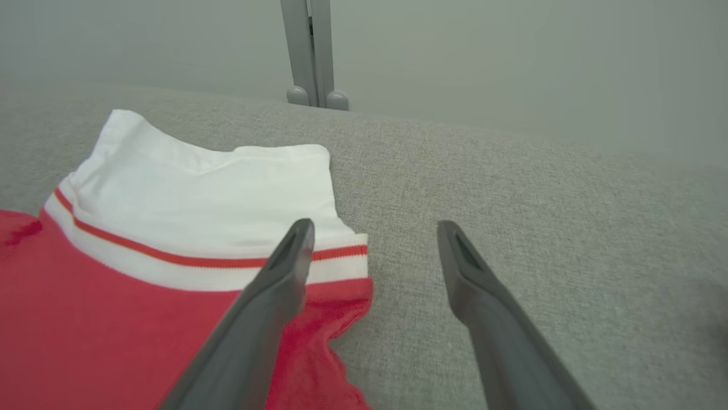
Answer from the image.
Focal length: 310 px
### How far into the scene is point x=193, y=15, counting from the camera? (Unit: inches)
19 inches

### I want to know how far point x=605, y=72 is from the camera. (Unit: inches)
17 inches

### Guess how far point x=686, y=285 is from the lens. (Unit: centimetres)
15 centimetres

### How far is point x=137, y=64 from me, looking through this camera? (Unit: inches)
22 inches

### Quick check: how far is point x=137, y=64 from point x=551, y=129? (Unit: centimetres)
74 centimetres

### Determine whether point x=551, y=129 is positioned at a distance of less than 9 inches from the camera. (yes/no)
no

